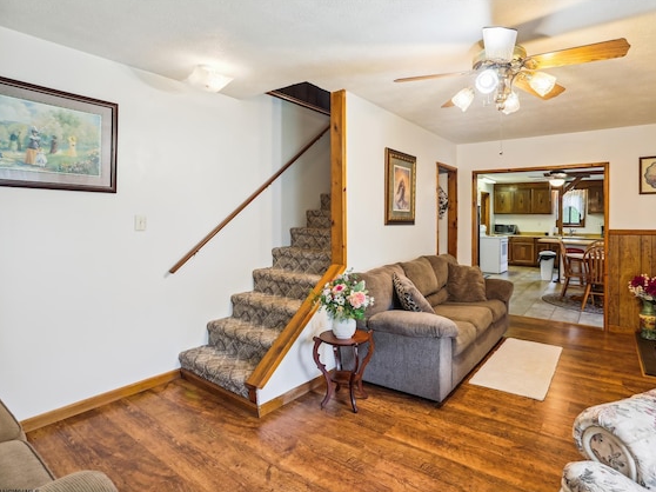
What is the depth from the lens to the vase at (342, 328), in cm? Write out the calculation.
Edges: (331, 329), (356, 329)
True size parallel to the image plane ≈ 17.0 cm
Apparent size = 356 − 331 = 25 px
Focal length ≈ 390 px
Distance from the camera = focal length × true size ÷ apparent size = 390 × 17.0 ÷ 25 = 265.2 cm
